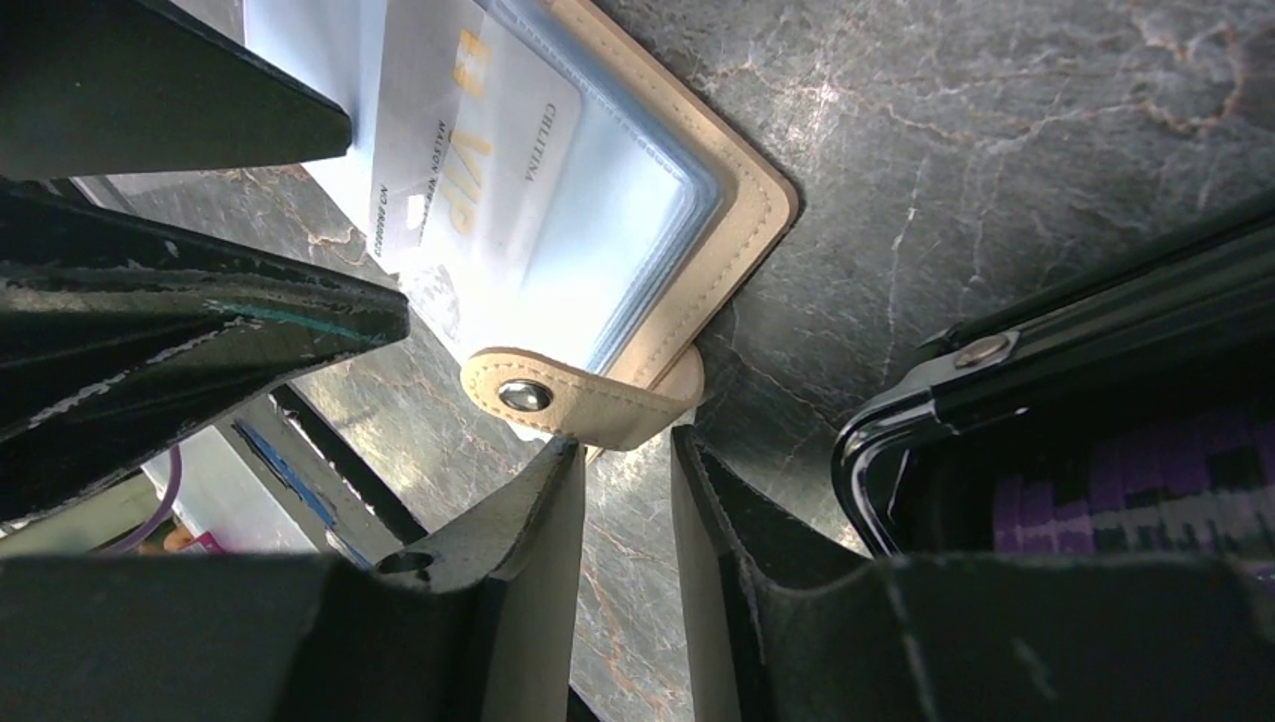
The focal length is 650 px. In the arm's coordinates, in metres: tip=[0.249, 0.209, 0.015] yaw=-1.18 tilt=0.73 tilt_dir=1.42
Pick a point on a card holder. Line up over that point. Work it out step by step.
Card holder: pixel (612, 406)
Going straight down, the gripper lands at: (654, 418)
Error right in the image ≈ 0.010 m, ignoring height (the point only appears left of the landing spot because of the viewpoint)
Error up in the image ≈ 0.023 m
Image right, in the arm's axes = (cos(yaw), sin(yaw)) = (cos(-1.18), sin(-1.18)) = (0.381, -0.925)
Image up, in the arm's axes = (-sin(yaw), cos(yaw)) = (0.925, 0.381)
Move = error right × image right + error up × image up = 0.010 × (0.381, -0.925) + 0.023 × (0.925, 0.381) = (0.025, 0.000) m
Target = tip + move = (0.249, 0.209) + (0.025, 0.000) = (0.274, 0.209) m
Distance to move = √(0.025² + 0.000²) = 0.025 m
Lined up to begin with (within 0.02 m)? 0.025 ≥ 0.02, so no
